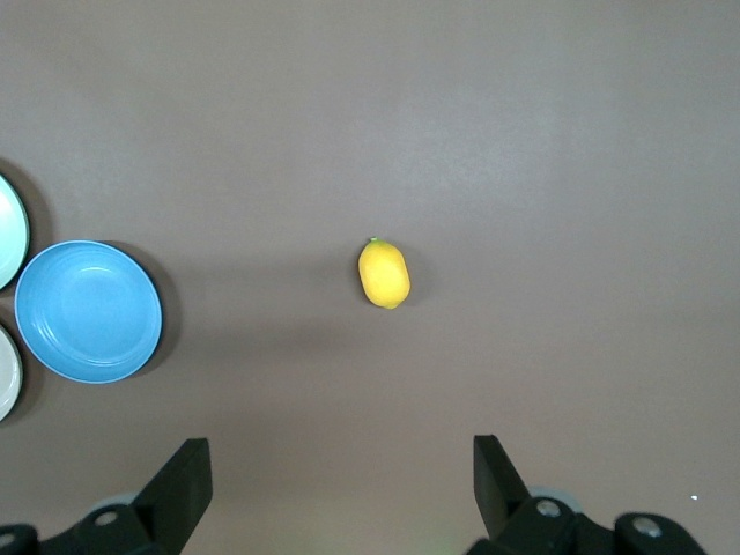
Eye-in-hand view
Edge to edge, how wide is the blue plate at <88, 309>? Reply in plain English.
The breadth of the blue plate at <88, 309> is about 0.196 m.
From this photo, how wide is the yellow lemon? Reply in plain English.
In reality, the yellow lemon is 0.058 m wide.
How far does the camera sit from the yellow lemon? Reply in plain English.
The yellow lemon lies at roughly 0.545 m from the camera.
